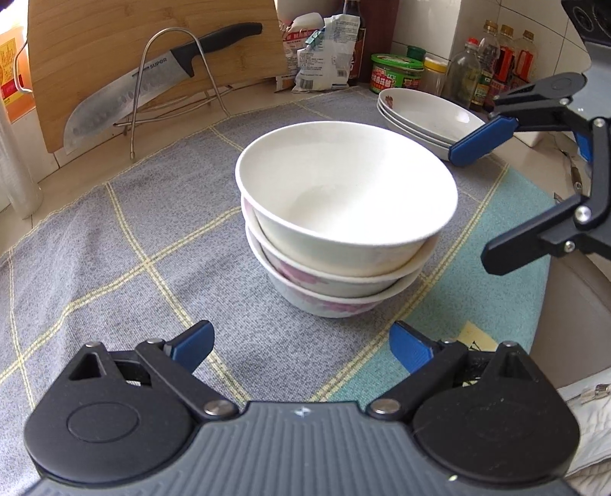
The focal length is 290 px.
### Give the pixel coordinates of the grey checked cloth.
(115, 244)

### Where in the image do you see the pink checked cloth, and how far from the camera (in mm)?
No pink checked cloth in view.

